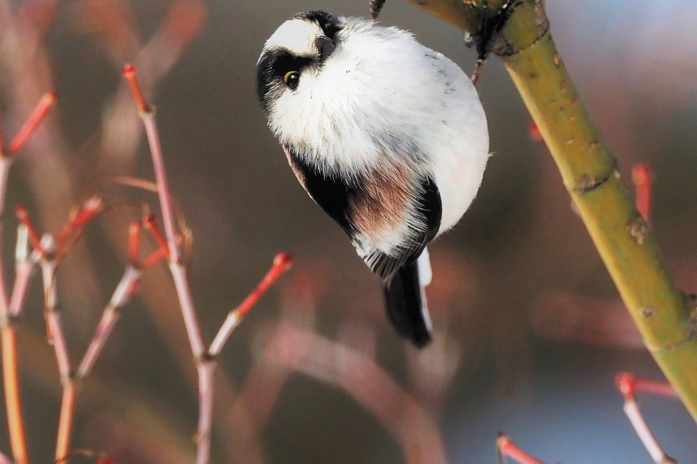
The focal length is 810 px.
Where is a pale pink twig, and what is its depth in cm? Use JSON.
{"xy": [183, 286], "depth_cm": 13.2}
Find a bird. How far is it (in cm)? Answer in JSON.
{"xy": [377, 144], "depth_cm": 13.7}
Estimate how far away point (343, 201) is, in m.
0.149
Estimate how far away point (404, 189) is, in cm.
14.6
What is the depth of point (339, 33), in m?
0.128
